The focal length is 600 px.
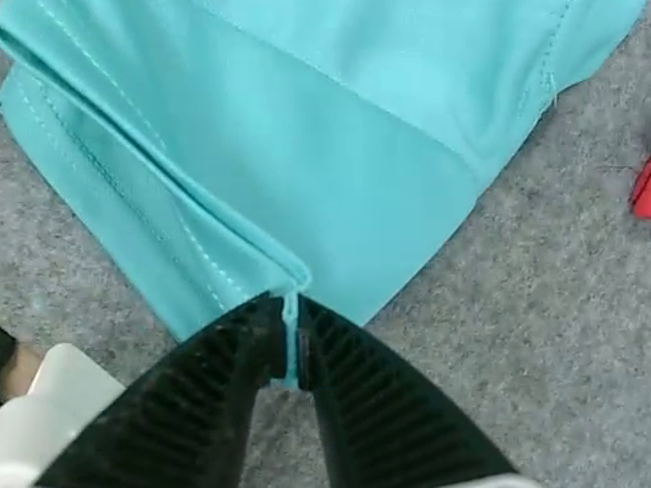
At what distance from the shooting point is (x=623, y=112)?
25.3 centimetres

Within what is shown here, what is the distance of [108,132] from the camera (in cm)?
17.6

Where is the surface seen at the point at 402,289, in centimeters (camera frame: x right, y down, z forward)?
(3.0, 1.8, 23.8)

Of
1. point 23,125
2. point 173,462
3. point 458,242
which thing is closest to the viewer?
point 173,462

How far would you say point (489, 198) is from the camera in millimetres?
243

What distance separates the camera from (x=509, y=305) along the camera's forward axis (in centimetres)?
25.8

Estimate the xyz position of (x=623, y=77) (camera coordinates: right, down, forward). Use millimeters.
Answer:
(123, -69, 249)

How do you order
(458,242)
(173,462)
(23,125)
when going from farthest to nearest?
(458,242)
(23,125)
(173,462)

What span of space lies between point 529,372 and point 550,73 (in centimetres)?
13.0

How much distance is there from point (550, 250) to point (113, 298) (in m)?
0.176

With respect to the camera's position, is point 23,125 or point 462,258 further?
point 462,258

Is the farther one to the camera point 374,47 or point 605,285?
point 605,285

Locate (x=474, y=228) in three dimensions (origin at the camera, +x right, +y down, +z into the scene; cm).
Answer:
(6.0, -0.6, 24.4)

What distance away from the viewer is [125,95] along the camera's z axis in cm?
17.7

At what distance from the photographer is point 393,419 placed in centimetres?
9.7

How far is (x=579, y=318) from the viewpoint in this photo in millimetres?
271

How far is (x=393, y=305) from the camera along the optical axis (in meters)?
0.241

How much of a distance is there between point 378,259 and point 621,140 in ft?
0.405

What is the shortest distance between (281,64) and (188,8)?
3.3 centimetres

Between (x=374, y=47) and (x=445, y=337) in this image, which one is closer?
(x=374, y=47)

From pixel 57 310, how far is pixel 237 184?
75 mm

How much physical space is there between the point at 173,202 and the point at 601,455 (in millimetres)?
240

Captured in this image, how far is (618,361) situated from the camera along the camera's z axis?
284mm
